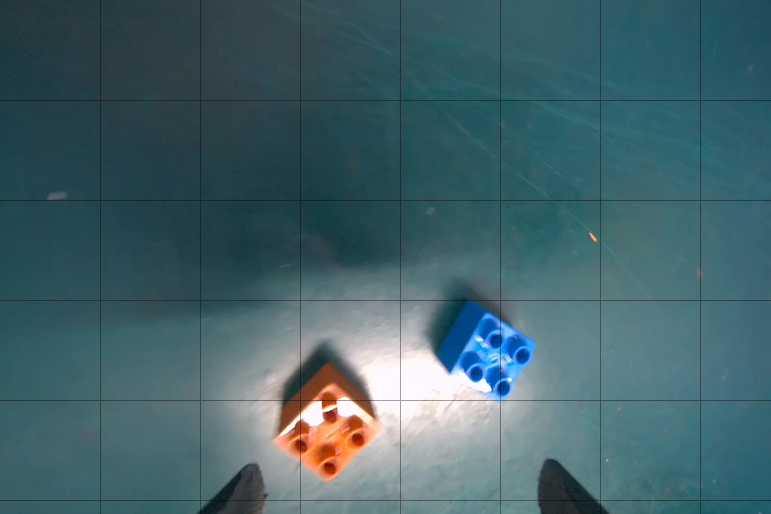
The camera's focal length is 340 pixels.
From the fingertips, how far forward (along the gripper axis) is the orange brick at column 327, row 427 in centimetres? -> Estimated 3.3 cm.
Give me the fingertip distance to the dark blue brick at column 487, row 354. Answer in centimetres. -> 6.9 cm away.
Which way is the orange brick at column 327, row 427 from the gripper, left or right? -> For the orange brick at column 327, row 427, it's left.
